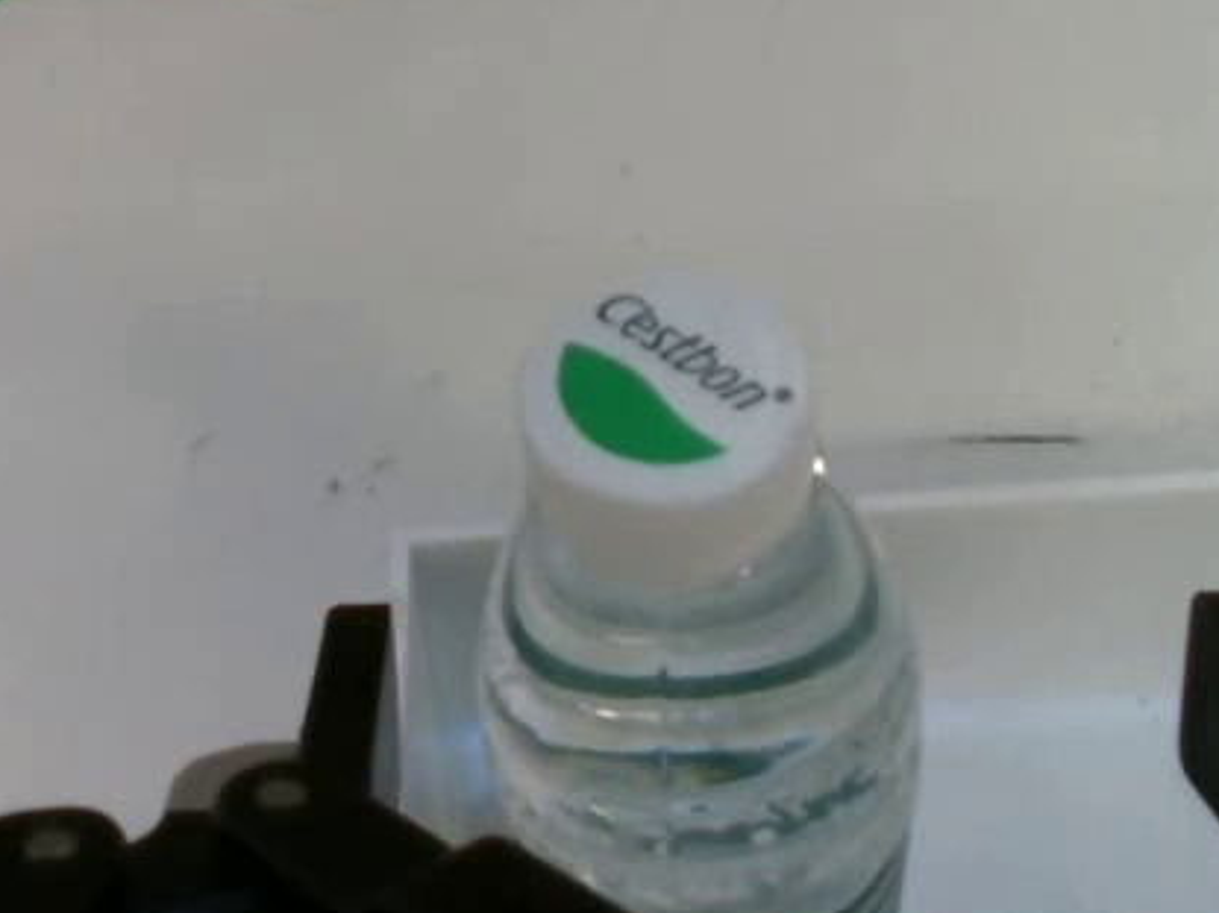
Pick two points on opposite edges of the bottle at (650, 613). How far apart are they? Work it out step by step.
True span ≈ 5.2 cm
Endpoints: (486, 613), (900, 613)
Apparent span = 900 - 486 = 414 px
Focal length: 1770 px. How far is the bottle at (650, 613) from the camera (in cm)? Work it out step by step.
Distance = focal length × true span / apparent span = 1770 × 5.2 / 414 = 22.2 cm
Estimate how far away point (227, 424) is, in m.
0.43
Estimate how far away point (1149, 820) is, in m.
0.34
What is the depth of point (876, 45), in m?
0.48
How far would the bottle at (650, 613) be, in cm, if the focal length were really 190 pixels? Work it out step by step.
Distance = focal length × true span / apparent span = 190 × 5.2 / 414 = 2.4 cm
